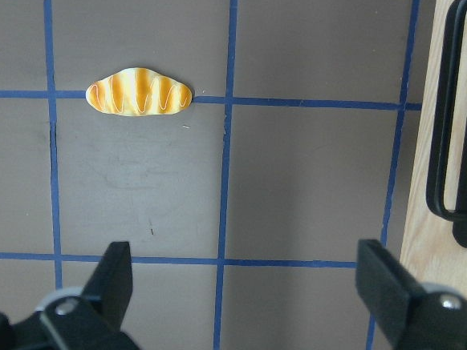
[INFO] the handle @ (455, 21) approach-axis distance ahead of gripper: 17 cm
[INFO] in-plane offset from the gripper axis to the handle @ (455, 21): 18 cm right and 12 cm up
